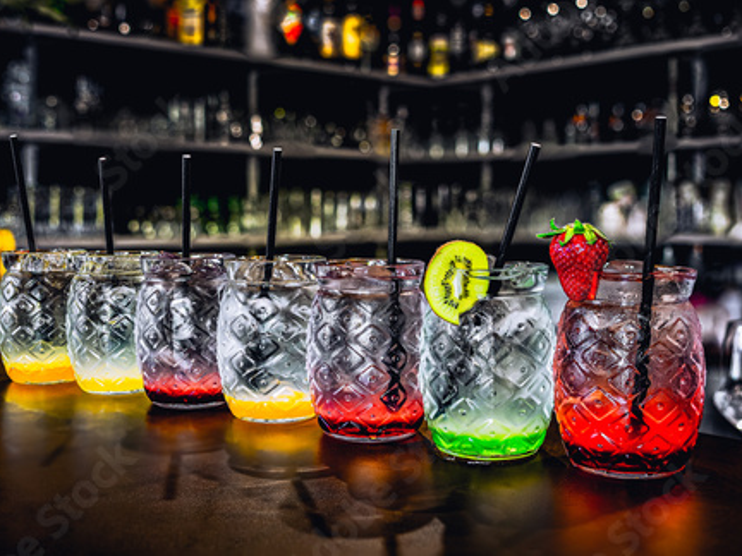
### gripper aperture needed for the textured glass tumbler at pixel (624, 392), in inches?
3.5

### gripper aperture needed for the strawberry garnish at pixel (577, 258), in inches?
1.3

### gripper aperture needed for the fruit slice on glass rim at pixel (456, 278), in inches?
1.9

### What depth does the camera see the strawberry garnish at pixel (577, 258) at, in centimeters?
71.6

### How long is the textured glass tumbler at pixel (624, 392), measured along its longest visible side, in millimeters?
127

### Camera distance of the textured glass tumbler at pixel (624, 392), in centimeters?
70.1

